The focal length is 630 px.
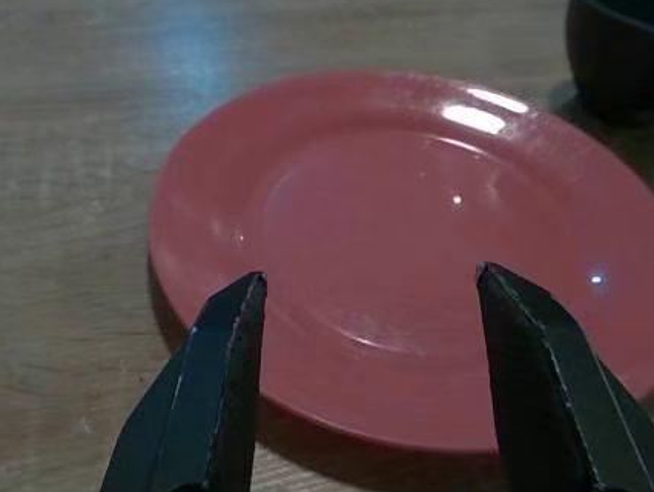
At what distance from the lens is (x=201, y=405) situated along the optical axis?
0.074 m

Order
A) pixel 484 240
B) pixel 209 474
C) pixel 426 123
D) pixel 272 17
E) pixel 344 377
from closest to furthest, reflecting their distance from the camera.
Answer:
pixel 209 474
pixel 344 377
pixel 484 240
pixel 426 123
pixel 272 17

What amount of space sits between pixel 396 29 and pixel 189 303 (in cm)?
28.3

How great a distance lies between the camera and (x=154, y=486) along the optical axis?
2.63 inches

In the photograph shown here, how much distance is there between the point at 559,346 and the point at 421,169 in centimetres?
22.1

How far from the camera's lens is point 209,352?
0.082m

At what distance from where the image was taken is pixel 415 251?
0.256 metres

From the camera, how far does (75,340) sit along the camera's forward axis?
21.4cm

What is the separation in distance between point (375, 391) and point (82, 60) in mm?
267

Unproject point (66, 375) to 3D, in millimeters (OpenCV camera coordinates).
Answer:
(-83, 41, 204)

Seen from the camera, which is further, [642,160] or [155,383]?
[642,160]

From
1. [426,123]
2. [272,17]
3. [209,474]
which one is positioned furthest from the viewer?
[272,17]

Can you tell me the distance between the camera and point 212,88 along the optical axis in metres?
0.342

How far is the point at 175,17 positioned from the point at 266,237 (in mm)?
225

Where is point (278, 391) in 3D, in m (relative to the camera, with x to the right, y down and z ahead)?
(-0.014, 0.043, 0.193)

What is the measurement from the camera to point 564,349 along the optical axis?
0.082 metres

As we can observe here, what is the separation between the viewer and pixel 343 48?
0.394 meters

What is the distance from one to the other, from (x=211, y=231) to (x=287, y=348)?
6.2 centimetres

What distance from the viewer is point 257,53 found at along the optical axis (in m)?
0.379

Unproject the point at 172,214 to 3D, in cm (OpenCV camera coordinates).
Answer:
(-5.9, -1.2, 24.4)

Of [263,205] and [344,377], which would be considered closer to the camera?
[344,377]

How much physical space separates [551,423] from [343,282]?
164 millimetres

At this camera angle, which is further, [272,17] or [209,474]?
[272,17]
